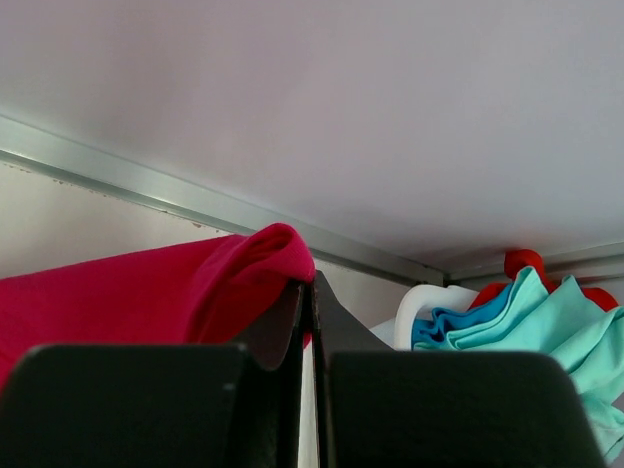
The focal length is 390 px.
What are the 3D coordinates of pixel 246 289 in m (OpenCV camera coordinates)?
(-0.024, 0.020, 0.142)

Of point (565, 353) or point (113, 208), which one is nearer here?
point (113, 208)

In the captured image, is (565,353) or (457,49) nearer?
(457,49)

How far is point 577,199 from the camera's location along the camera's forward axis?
0.936 feet

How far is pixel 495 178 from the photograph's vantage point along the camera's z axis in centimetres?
26.4

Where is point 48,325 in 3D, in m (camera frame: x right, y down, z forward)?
(-0.123, 0.043, 0.182)

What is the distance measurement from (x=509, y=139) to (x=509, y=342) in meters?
0.146

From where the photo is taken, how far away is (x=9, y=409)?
3.0cm

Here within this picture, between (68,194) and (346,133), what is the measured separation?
17.1cm

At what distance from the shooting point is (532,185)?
27.0 cm

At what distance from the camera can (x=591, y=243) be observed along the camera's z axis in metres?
0.370

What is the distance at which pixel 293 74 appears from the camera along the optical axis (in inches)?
7.28

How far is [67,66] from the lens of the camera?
0.189 m

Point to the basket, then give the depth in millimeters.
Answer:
(428, 300), 261 millimeters

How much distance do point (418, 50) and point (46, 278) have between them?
0.655 ft

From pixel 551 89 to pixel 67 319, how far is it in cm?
25.2

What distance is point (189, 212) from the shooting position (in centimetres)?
28.6

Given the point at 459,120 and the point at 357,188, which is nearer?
the point at 459,120
